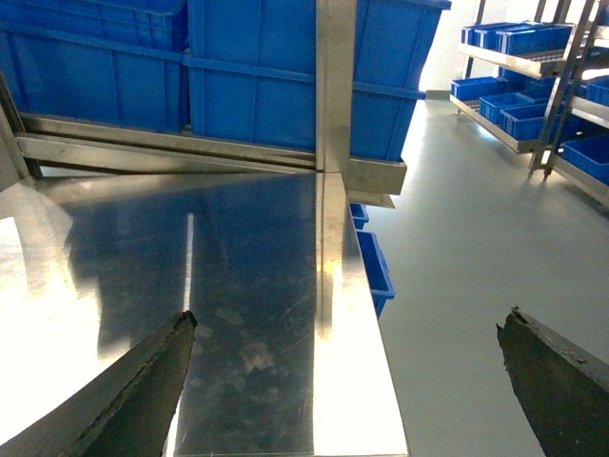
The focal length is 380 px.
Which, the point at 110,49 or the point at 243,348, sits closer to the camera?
the point at 243,348

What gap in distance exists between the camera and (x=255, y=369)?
13.52 inches

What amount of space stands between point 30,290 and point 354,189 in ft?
1.976

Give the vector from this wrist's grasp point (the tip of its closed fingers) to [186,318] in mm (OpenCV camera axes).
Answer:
(-42, -1, 1)

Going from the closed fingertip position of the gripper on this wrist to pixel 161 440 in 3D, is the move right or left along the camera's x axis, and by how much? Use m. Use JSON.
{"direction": "left", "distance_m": 0.044}

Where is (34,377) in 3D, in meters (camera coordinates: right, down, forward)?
(-0.244, 0.126, 0.337)

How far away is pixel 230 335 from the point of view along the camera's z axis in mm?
381

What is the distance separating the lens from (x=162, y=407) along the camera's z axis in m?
0.087

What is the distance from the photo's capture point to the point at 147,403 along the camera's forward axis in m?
0.081

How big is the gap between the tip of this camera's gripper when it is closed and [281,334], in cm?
29.3

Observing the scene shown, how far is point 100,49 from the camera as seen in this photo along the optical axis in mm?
756

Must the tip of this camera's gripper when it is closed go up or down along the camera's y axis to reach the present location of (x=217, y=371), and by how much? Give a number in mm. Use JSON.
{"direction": "down", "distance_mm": 99}

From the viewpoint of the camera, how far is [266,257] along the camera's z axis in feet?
1.650

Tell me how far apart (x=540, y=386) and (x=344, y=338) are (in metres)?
0.303

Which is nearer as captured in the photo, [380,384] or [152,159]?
[380,384]

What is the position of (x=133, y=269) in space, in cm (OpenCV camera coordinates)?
(-22.1, 4.3, 47.8)

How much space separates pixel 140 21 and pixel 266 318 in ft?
2.192

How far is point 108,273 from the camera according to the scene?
471mm

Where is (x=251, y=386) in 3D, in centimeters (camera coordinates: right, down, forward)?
(-5.0, 13.0, 32.9)

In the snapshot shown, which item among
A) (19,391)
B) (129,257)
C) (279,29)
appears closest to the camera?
(19,391)

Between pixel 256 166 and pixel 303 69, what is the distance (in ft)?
0.684

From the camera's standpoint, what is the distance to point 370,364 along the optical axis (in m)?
0.348

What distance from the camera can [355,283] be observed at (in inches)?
17.87

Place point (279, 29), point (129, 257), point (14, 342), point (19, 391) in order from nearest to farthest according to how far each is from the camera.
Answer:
point (19, 391) < point (14, 342) < point (129, 257) < point (279, 29)

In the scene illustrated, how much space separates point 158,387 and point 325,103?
2.170ft

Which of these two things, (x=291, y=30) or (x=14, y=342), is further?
(x=291, y=30)

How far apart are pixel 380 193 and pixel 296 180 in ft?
0.682
